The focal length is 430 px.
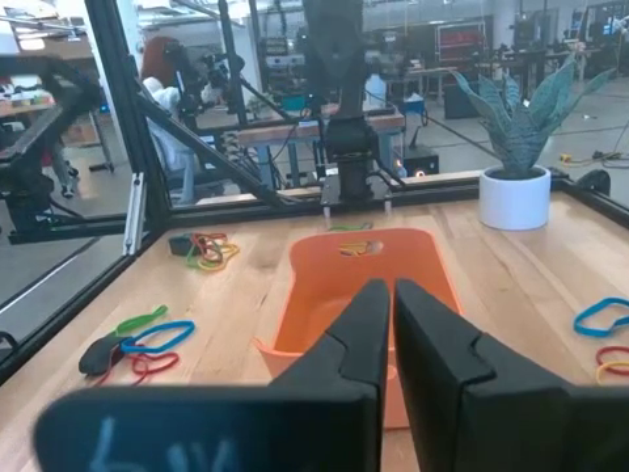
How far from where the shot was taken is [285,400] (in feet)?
0.117

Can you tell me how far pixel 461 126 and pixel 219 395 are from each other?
3803mm

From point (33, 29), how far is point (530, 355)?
4606mm

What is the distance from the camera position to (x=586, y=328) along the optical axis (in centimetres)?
36.4

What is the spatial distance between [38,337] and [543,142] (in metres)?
0.663

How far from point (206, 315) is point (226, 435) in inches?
18.55

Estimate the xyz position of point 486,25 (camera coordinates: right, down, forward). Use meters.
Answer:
(1.458, -1.779, 3.468)

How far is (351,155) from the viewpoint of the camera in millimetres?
696

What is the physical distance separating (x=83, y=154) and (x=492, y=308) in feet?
13.954

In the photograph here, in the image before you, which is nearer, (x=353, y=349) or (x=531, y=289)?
(x=353, y=349)

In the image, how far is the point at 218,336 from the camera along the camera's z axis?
0.444 m

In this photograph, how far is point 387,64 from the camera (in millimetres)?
556

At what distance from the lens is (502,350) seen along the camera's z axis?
6.7 cm

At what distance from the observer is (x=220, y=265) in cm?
60.8

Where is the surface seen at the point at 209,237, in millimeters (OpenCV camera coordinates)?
(-171, 3, 717)

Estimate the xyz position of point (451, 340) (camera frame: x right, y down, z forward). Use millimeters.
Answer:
(24, 18, 71)

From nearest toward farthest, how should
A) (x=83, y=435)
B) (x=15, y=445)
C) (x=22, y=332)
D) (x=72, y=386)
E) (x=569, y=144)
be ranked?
(x=83, y=435) < (x=15, y=445) < (x=72, y=386) < (x=22, y=332) < (x=569, y=144)

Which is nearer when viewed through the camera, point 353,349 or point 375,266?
point 353,349

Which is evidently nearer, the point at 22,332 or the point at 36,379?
the point at 36,379

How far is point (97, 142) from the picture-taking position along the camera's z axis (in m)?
3.950

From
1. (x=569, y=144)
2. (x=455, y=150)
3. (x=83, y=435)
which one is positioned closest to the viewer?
(x=83, y=435)

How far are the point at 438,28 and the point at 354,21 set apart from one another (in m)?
3.430

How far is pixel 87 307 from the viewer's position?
544 mm
